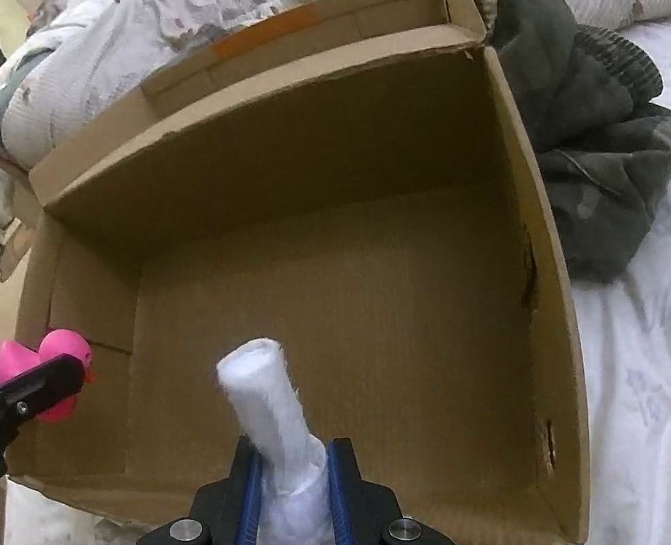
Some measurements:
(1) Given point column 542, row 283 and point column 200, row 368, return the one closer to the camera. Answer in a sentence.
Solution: That would be point column 542, row 283.
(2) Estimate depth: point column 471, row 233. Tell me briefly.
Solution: About 230 mm.
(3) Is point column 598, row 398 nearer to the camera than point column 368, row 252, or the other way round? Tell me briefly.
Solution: Point column 598, row 398, it seems.
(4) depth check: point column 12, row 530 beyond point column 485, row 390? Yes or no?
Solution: yes
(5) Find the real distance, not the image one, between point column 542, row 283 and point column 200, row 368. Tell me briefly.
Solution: Somewhere around 215 mm.
